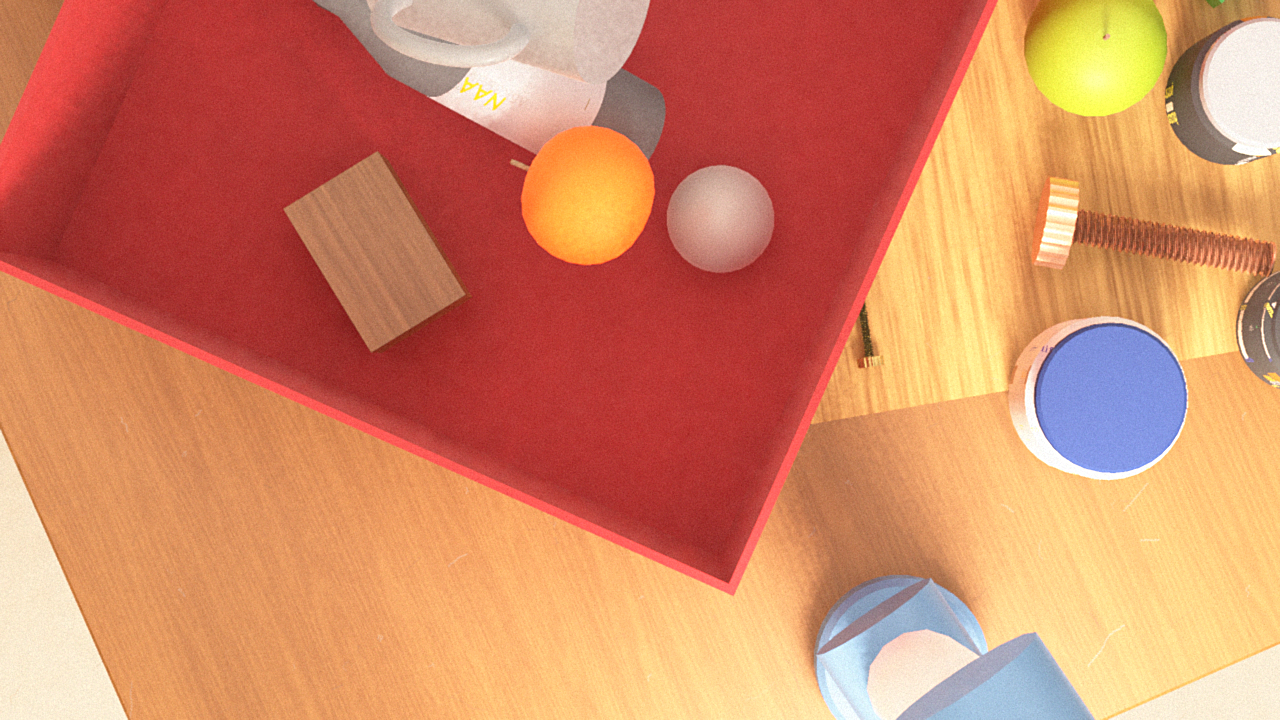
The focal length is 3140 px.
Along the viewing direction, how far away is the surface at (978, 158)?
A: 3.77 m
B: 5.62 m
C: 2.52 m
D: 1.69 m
D
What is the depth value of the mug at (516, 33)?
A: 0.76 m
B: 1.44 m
B
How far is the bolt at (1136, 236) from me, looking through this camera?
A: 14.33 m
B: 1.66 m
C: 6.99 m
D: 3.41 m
B
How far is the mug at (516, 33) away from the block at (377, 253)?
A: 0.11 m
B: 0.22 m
B
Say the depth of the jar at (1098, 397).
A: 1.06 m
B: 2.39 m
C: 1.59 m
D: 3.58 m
C
